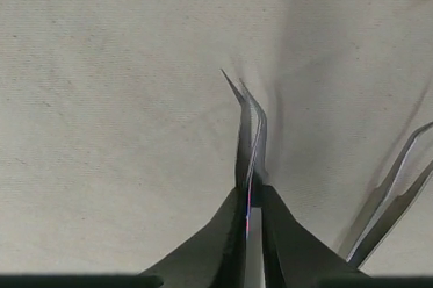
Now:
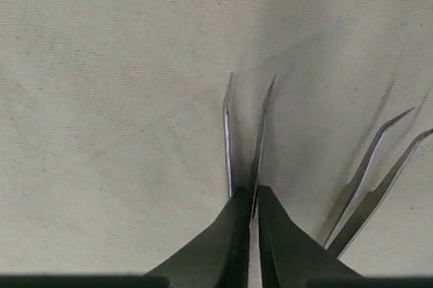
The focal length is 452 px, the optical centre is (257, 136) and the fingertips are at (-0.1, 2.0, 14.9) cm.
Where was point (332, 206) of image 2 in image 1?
[362, 208]
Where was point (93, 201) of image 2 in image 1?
[131, 195]
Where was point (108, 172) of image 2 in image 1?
[148, 167]
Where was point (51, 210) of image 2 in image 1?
[90, 203]
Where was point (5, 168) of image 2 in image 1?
[50, 161]
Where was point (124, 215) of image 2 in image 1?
[160, 210]
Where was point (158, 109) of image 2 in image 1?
[200, 107]
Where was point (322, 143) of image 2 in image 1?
[354, 148]
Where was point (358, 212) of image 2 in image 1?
[386, 215]
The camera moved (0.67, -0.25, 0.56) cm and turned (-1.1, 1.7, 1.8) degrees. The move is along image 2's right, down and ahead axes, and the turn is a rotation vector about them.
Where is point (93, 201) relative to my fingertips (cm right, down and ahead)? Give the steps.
Match in image 1: (131, 195)
Lens distortion: small
Corrected for the turn = (131, 195) rotated by (1.1, -1.7, -1.8) degrees = (119, 191)
Disparity in x = 119 - 93 = 26 px
Pixels from centre = 119 - 257 = -138 px
Depth = (focal length * move right - pixels from centre * move ahead) / disparity = (452 * 0.67 - (-138) * 0.56) / 26 = (302.84 - (-77.28)) / 26 = 380.12 / 26 = 14.6 cm
Right of the camera = (x - centre x) * depth / focal length = (93 - 257) * 14.6 / 452 = -5.3 cm
Down from the camera = (y - centre y) * depth / focal length = (201 - 136) * 14.6 / 452 = 2.1 cm
From the fingertips = (right, down, depth) - fingertips = (-5.3, 2.1, 14.6) - (-0.1, 2.0, 14.9) = (-5.2, 0.1, -0.3) cm
Is that point where the fingertips would close? no
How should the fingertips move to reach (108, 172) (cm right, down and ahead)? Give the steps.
Match in image 1: (148, 167)
Lens distortion: small
Corrected for the turn = (148, 167) rotated by (1.1, -1.7, -1.8) degrees = (135, 162)
Disparity in x = 135 - 108 = 27 px
Pixels from centre = 135 - 257 = -122 px
Depth = (focal length * move right - pixels from centre * move ahead) / disparity = (452 * 0.67 - (-122) * 0.56) / 27 = (302.84 - (-68.32)) / 27 = 371.16 / 27 = 13.7 cm
Right of the camera = (x - centre x) * depth / focal length = (108 - 257) * 13.7 / 452 = -4.5 cm
Down from the camera = (y - centre y) * depth / focal length = (172 - 136) * 13.7 / 452 = 1.1 cm
From the fingertips = (right, down, depth) - fingertips = (-4.5, 1.1, 13.7) - (-0.1, 2.0, 14.9) = (-4.4, -0.9, -1.2) cm
Is that point where the fingertips would close? maybe
